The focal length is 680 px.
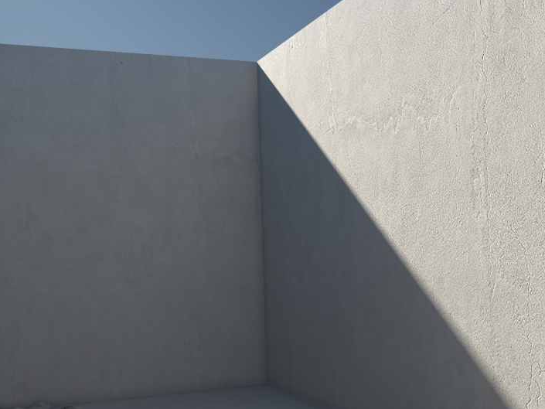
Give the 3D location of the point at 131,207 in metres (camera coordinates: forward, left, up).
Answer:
(5.43, 1.13, -0.02)

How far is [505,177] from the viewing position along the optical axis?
3213mm

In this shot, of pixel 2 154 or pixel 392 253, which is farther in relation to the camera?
pixel 2 154

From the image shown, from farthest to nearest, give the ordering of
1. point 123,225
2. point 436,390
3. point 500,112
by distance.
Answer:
point 123,225, point 436,390, point 500,112

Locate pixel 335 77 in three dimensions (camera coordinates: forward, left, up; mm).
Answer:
(4683, -420, 842)

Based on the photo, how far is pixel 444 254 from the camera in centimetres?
361

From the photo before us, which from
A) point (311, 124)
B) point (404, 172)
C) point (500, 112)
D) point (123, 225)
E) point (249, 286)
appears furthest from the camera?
point (249, 286)

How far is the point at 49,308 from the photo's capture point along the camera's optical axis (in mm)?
5109

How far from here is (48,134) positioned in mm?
5217

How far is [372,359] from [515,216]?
4.86 ft

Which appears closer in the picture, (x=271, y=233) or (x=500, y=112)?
(x=500, y=112)

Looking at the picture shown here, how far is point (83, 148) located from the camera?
5312 mm

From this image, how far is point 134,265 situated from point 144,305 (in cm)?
33

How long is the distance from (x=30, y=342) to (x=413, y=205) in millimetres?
3049

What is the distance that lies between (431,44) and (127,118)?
2.65m

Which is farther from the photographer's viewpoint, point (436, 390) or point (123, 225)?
point (123, 225)

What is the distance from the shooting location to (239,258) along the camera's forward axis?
5.76m

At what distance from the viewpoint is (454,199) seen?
354 cm

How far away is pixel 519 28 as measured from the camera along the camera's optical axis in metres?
3.16

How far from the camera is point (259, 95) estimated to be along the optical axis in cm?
590

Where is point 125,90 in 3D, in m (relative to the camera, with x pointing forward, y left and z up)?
(5.48, 1.17, 0.91)

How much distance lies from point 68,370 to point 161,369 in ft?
2.44

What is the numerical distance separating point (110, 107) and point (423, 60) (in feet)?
8.67
